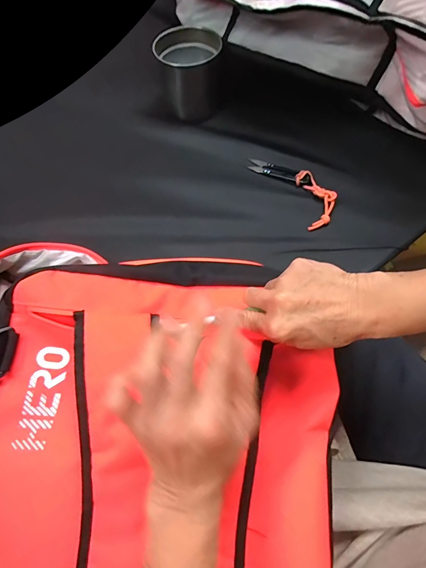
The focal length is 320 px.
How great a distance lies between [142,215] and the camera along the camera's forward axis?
1.531 feet

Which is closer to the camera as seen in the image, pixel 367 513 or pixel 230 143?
pixel 367 513

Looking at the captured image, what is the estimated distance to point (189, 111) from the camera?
1.763ft

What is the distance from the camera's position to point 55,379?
0.339 meters

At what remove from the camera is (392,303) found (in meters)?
0.259

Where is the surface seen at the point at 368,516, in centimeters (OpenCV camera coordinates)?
(16.1, 24.0, 33.2)

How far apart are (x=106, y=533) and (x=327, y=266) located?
0.985 feet

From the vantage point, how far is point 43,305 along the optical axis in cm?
33.4

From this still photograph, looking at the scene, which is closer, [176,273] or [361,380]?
[176,273]

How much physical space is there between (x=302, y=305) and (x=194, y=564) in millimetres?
197

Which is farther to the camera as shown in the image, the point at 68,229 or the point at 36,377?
the point at 68,229

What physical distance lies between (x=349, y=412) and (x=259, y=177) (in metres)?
0.373

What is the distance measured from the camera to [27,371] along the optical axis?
33.0 cm

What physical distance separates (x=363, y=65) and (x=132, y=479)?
1.770 feet

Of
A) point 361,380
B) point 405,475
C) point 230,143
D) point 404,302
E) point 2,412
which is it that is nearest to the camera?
point 404,302

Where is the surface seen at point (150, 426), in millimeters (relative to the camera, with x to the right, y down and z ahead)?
(-41, 92, 209)

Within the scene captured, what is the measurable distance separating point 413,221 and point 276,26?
0.333 m

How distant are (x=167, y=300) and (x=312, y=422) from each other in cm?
19.7

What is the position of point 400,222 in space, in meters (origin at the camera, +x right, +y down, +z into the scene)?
(0.256, -0.085, 0.440)

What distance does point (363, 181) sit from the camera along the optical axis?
462 millimetres

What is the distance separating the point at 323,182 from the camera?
1.524 feet

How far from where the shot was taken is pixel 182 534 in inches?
8.59

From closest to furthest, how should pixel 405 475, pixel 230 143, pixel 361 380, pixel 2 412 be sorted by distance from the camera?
1. pixel 2 412
2. pixel 405 475
3. pixel 361 380
4. pixel 230 143
